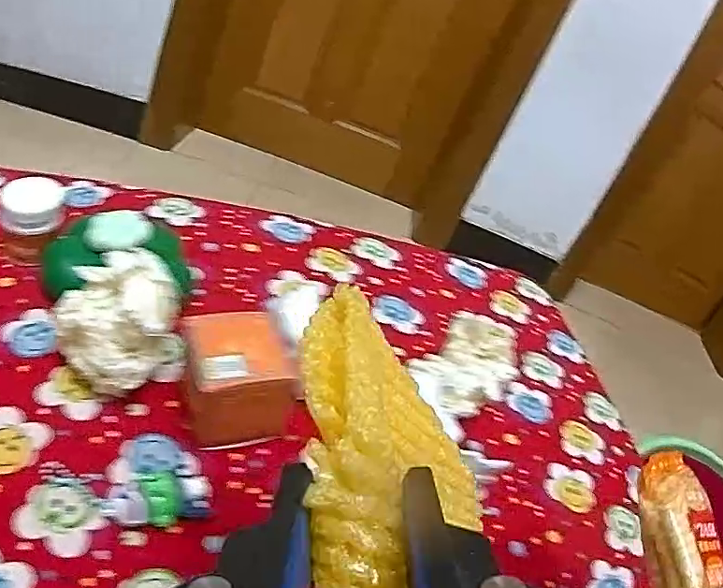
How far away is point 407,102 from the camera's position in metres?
1.692

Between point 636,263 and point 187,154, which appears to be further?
point 636,263

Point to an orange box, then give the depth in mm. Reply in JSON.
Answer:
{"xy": [239, 386], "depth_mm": 244}

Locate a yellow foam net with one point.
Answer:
[371,436]

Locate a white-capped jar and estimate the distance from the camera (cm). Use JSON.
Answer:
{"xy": [29, 211], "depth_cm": 29.5}

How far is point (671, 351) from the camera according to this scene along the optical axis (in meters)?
1.861

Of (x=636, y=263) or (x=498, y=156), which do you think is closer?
(x=498, y=156)

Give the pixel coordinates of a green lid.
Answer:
[110,254]

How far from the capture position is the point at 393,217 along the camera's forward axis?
1.785 metres

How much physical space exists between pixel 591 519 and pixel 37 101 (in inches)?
73.02

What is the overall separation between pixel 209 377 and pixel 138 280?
59mm

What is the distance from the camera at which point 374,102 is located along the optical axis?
1702 millimetres

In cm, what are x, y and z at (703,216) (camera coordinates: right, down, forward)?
(123.9, -30.0, 181.6)

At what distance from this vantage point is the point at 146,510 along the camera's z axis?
0.216 metres

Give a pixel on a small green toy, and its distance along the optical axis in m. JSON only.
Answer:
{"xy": [151, 497], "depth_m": 0.219}

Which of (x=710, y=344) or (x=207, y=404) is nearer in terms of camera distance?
(x=207, y=404)

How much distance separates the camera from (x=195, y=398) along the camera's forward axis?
25.3cm

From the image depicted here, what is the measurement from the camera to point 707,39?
1.263m

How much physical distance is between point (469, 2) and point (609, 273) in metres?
1.085

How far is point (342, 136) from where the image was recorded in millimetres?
1762

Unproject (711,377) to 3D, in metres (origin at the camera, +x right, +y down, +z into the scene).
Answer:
(1.313, 0.293, 1.858)

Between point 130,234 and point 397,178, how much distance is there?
1.560 m
